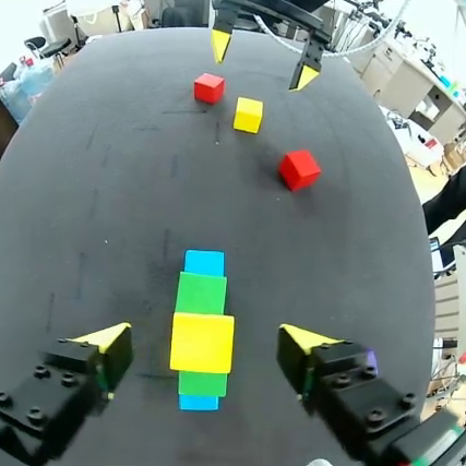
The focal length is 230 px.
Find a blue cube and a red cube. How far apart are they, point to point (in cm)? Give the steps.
Blue cube: at (201, 262), depth ≈ 17.9 cm
Red cube: at (298, 169), depth ≈ 21.0 cm
Offset in the image plane ≈ 13.2 cm
Depth offset = 21.0 - 17.9 = 3.1 cm
Straight-line distance = √(offset in the image plane² + depth offset²) = √(13.2² + 3.1²) = 13.6 cm
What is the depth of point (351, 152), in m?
0.262
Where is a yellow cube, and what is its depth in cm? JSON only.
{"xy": [201, 336], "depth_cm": 11.0}
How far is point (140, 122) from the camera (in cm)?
26.1
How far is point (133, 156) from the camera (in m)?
0.244
